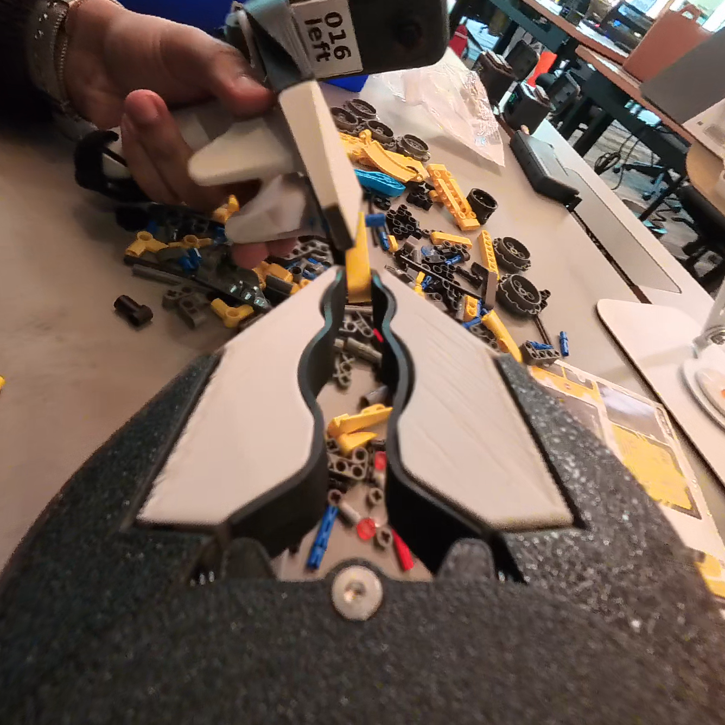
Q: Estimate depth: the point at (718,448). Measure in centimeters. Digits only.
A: 33.7
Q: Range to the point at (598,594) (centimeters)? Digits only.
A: 5.9
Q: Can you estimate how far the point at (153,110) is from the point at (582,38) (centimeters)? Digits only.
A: 252.9
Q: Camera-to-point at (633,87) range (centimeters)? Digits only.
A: 166.2
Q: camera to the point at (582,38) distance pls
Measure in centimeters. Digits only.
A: 190.9
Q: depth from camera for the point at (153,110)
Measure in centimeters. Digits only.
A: 17.3
